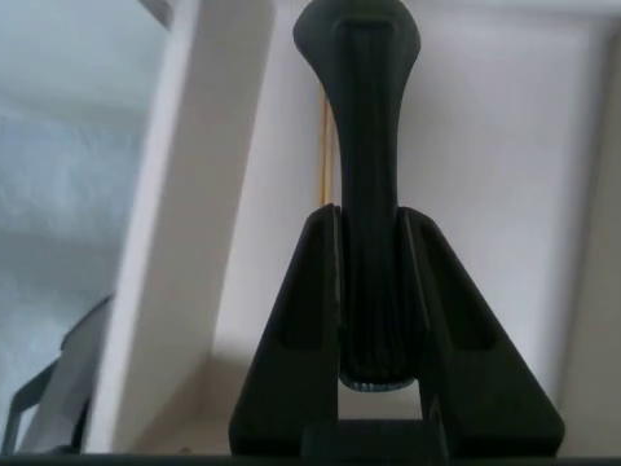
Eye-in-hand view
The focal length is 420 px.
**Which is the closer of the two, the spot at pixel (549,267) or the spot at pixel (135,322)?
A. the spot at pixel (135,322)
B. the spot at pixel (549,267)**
A

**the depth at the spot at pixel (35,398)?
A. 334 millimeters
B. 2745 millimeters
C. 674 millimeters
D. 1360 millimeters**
C

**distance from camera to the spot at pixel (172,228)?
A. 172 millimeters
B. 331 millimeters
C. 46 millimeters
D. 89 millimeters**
B

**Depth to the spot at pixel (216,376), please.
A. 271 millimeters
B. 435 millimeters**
B

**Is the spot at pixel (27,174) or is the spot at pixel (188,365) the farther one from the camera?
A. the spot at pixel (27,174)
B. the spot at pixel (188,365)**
A

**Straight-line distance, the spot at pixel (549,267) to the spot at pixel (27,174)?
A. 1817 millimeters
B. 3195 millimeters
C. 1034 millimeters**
C

